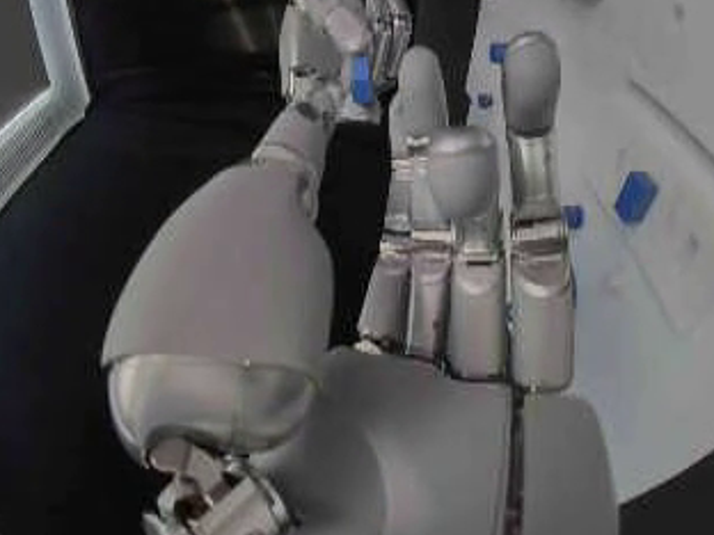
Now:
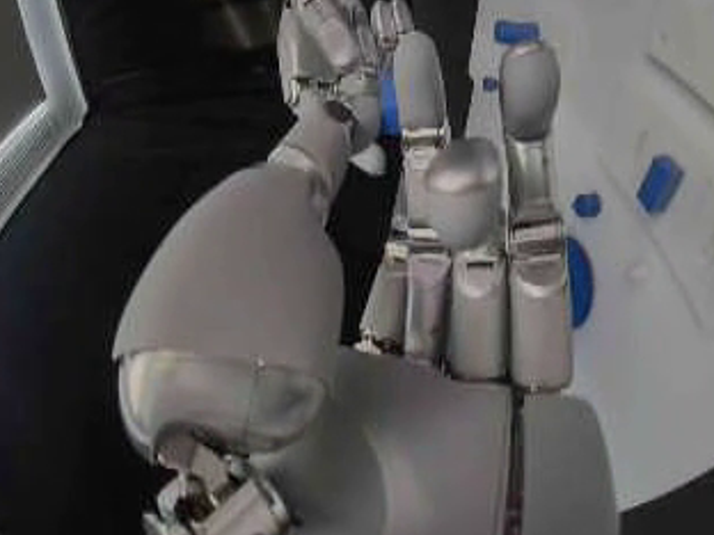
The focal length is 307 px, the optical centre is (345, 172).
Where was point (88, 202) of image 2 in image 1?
[86, 193]
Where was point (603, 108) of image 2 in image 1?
[587, 127]
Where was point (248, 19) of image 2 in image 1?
[253, 23]
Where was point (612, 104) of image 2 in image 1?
[595, 123]
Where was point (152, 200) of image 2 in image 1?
[150, 195]
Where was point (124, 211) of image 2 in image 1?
[122, 204]
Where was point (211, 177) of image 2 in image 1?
[210, 177]
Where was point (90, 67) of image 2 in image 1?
[94, 59]
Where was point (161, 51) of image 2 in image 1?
[166, 49]
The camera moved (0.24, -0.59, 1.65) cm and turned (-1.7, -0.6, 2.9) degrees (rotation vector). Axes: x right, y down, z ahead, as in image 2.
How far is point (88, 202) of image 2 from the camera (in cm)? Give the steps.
In image 1: (86, 193)
Lens distortion: too large to triangulate
Depth: about 97.7 cm
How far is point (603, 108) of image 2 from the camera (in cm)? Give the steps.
In image 1: (587, 127)
Lens distortion: too large to triangulate
Depth: about 16.0 cm
